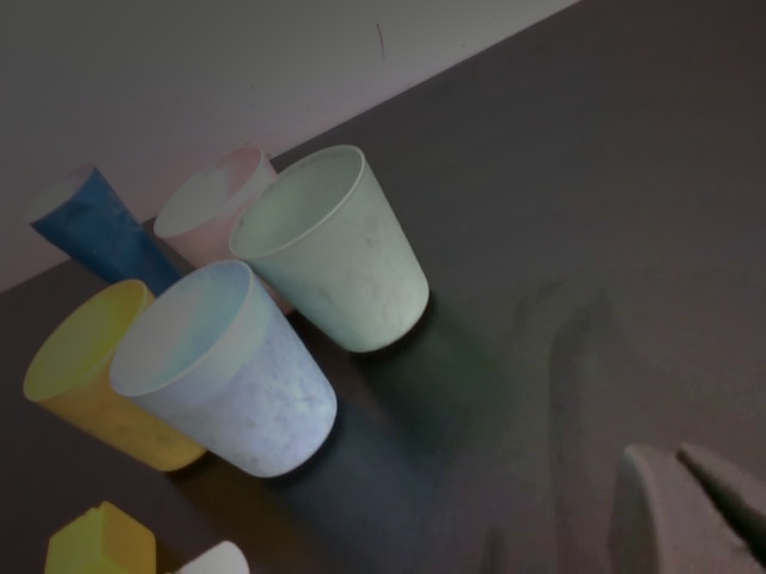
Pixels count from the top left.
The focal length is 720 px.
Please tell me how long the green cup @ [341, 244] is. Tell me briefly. Measured along its longest side, the green cup @ [341, 244] is about 3.8 inches.
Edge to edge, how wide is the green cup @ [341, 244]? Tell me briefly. The width across the green cup @ [341, 244] works out to 2.4 inches.
